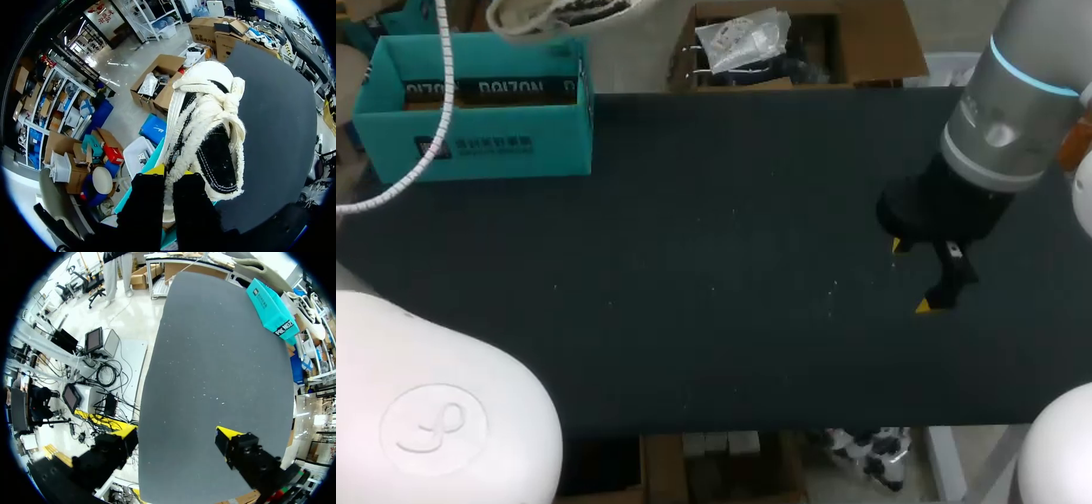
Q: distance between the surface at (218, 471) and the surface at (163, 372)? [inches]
14.0
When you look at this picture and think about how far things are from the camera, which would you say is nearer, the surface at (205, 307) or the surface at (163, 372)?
surface at (163, 372)
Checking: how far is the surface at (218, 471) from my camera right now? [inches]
10.1
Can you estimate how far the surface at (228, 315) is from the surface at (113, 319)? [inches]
57.4
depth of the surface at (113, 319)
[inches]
44.5
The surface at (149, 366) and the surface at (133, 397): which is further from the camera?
surface at (133, 397)
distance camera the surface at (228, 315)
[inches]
13.5
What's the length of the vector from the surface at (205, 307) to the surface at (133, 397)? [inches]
34.3
